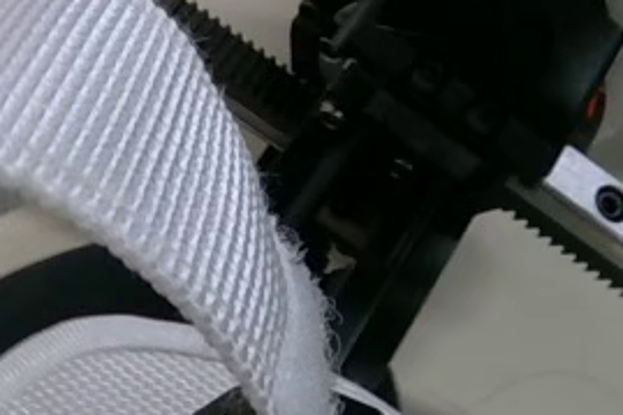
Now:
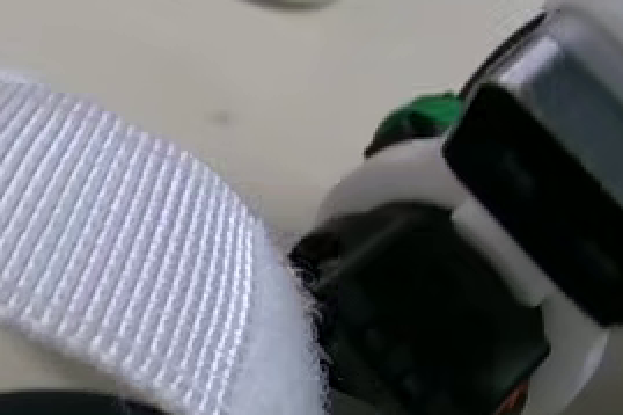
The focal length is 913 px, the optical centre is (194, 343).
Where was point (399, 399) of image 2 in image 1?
[473, 141]
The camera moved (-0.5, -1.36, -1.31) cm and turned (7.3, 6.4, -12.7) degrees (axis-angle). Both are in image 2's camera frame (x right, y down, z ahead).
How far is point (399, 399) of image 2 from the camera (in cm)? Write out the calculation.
In image 1: (473, 141)
Lens distortion: small
Without the rotation = (473, 141) rotated by (-7.3, -6.4, 12.7) degrees = (385, 315)
Disparity in y = 315 - 399 = -84 px
Pixels from centre = 315 - 343 = -28 px
Depth = (focal length × move down - pixels from centre × move ahead) / disparity = (913 × (-1.36) - (-28) × (-1.31)) / (-84) = (-1241.68 - 36.68) / (-84) = -1278.36 / (-84) = 15.2 cm
